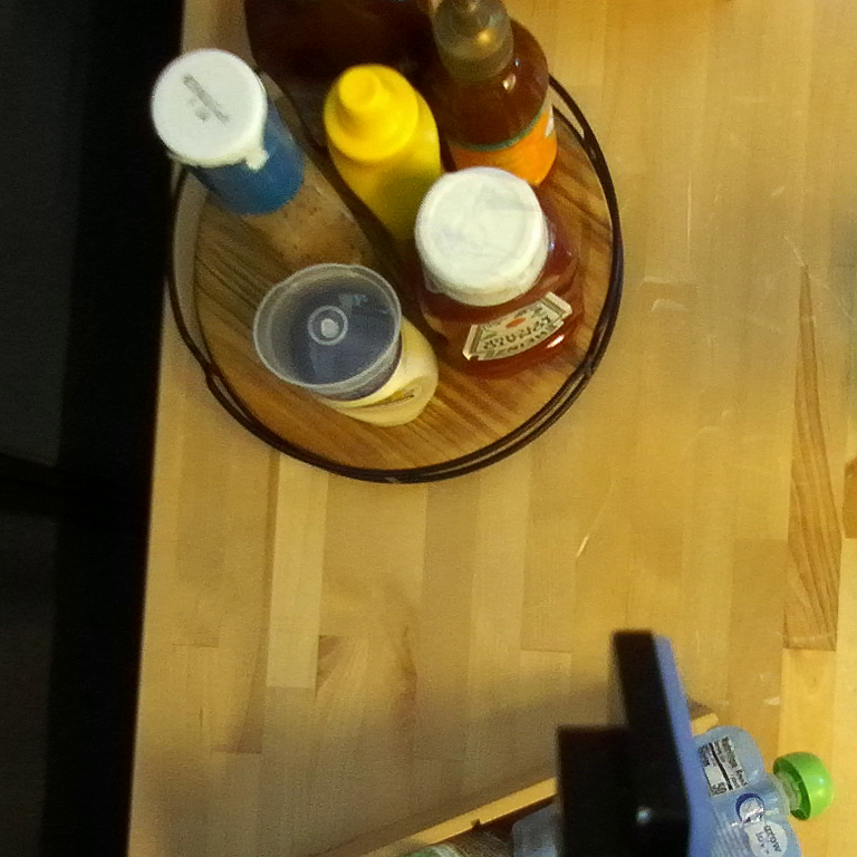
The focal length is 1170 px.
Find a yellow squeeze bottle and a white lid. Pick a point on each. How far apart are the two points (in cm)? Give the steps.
Yellow squeeze bottle: at (379, 127), depth ≈ 48.2 cm
White lid: at (484, 223), depth ≈ 46.9 cm
Offset across the image ≈ 6.1 cm
Depth offset = 48.2 − 46.9 = 1.3 cm
Total distance = √(offset across the image² + depth offset²) = √(6.1² + 1.3²) = 6.2 cm
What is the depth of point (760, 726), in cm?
63.0
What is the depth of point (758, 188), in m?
0.64
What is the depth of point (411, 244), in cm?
55.0
